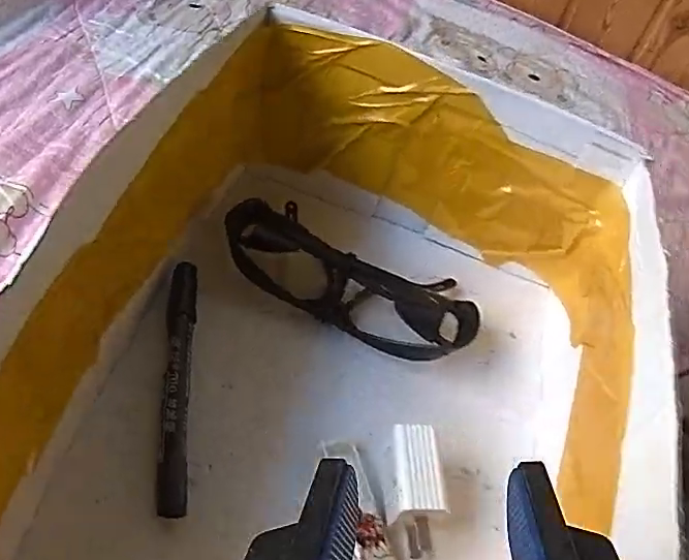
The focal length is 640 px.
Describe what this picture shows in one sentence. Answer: An open white box lined with yellow-brown tape sits on a pink patterned cloth and holds a black marker, black-framed glasses, a white plug-like item and a small clear item with red bits, with two gripper jaws reaching in.
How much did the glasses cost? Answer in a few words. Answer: Can't tell from the photo.
How far from the camera would you say the white plug at pixel column 418, row 471 is? Answer in a sentence. Answer: The z-distance from the camera to the white plug at pixel column 418, row 471 is 264 millimetres.
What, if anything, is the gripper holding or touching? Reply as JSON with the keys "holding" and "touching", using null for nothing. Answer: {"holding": null, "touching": null}
